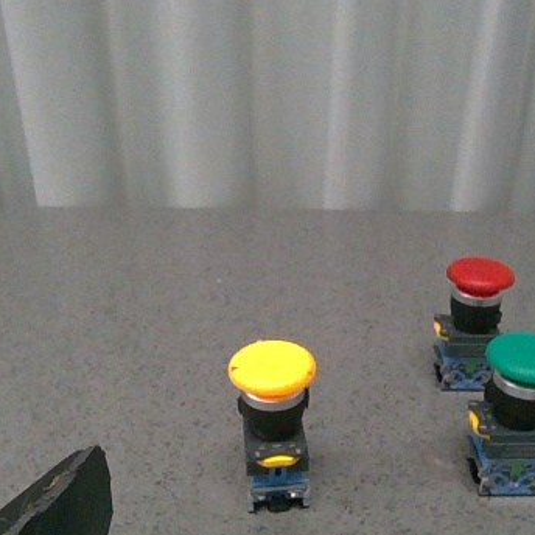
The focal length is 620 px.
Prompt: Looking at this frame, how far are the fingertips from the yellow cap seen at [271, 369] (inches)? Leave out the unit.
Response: 6.7

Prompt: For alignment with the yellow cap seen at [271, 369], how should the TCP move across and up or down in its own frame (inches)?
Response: left by 0.8, then down by 3.1

